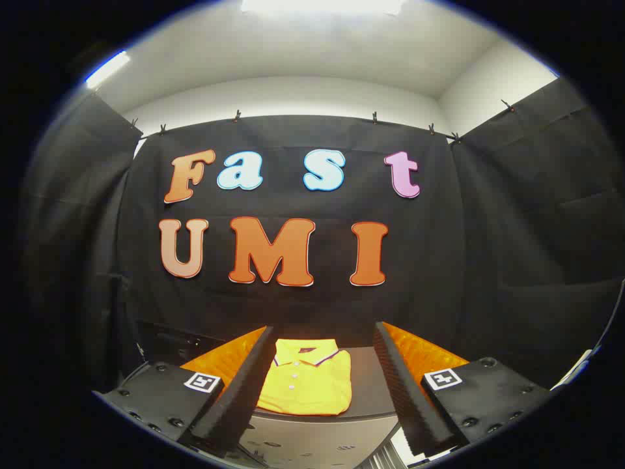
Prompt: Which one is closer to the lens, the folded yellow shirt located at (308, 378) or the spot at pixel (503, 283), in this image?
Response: The folded yellow shirt located at (308, 378)

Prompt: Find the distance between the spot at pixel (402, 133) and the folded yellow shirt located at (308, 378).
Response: ~1.368 meters

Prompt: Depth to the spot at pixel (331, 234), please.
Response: ~0.921 meters

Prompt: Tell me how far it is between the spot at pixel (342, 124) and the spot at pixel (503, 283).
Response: ~1.257 meters

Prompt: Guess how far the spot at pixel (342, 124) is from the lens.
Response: ~1.066 meters

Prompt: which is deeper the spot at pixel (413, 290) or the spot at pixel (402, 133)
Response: The spot at pixel (402, 133)

